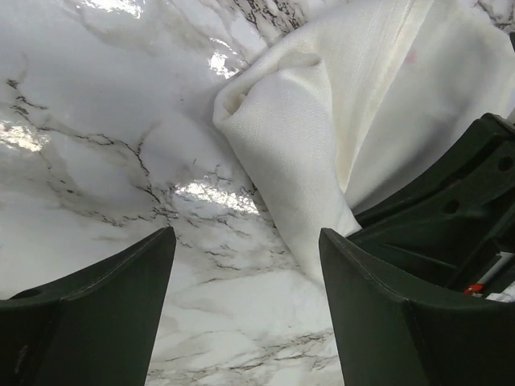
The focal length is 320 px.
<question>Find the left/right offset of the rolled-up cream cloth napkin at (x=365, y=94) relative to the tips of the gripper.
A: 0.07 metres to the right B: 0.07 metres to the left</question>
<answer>A</answer>
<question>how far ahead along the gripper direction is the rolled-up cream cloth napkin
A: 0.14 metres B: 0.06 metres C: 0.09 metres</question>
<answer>C</answer>
